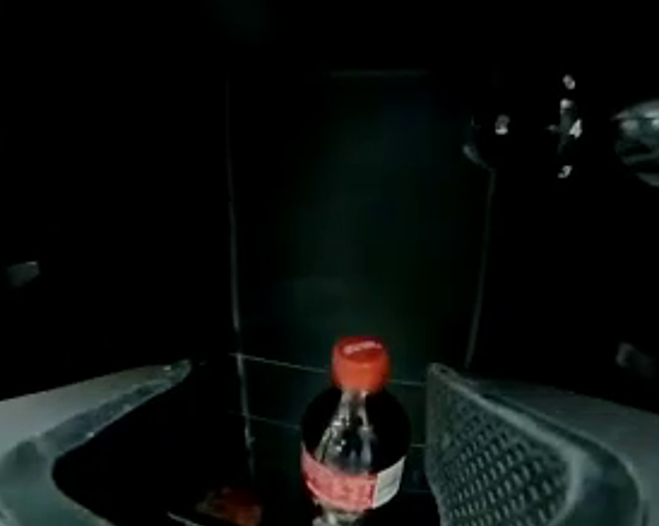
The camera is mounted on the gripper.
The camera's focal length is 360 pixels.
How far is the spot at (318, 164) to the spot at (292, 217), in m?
~0.068 m
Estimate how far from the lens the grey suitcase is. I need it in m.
not in this picture
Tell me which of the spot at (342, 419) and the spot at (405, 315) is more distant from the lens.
the spot at (405, 315)
